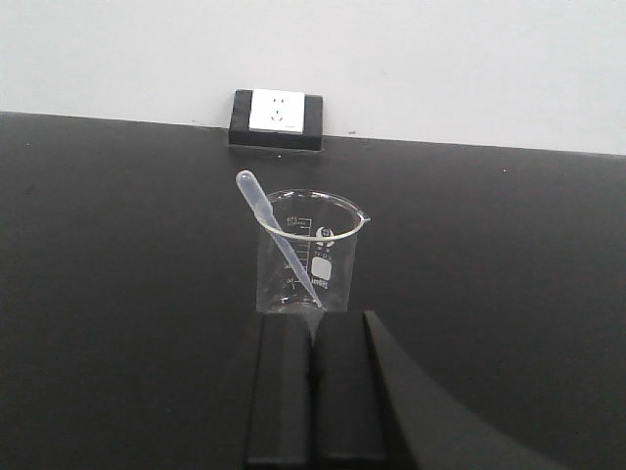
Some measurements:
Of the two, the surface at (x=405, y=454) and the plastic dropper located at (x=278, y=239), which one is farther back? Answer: plastic dropper located at (x=278, y=239)
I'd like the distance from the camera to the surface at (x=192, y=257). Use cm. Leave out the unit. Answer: 44
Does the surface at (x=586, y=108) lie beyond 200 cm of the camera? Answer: no
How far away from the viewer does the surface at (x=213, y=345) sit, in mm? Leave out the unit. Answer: 338
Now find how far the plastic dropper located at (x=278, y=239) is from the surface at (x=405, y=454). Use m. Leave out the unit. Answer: 0.23
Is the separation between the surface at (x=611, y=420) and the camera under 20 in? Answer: yes
